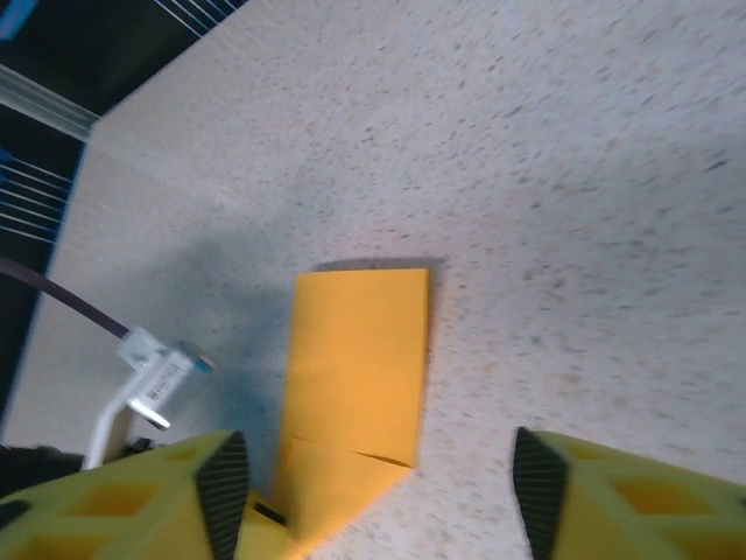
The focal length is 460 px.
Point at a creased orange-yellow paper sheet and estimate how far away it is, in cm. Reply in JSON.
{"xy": [358, 337], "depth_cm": 27.2}
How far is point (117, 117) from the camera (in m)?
0.69
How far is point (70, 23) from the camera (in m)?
0.59
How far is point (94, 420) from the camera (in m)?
0.45
